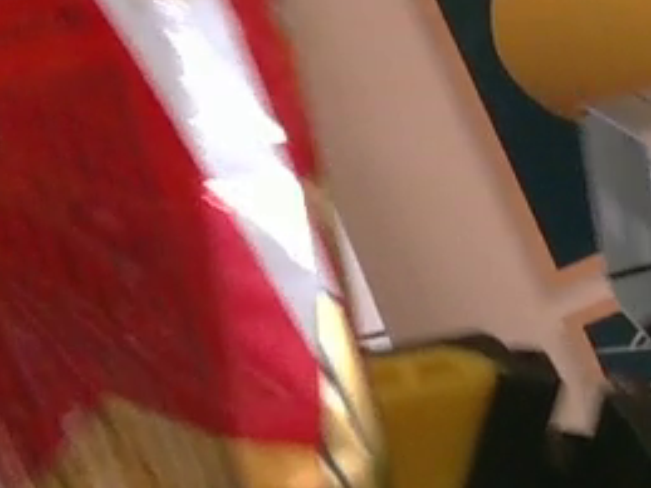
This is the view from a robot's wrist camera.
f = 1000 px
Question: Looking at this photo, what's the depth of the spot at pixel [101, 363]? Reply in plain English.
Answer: The camera is 5 inches from the spot at pixel [101, 363].

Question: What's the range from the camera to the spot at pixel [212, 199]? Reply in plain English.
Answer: It's roughly 5 inches from the lens.

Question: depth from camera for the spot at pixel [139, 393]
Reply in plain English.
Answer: Estimated at 5 inches.

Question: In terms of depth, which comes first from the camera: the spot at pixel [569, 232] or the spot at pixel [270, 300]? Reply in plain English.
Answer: Looks like the spot at pixel [270, 300].

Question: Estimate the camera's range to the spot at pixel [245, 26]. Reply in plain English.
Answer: 5 inches from the camera.

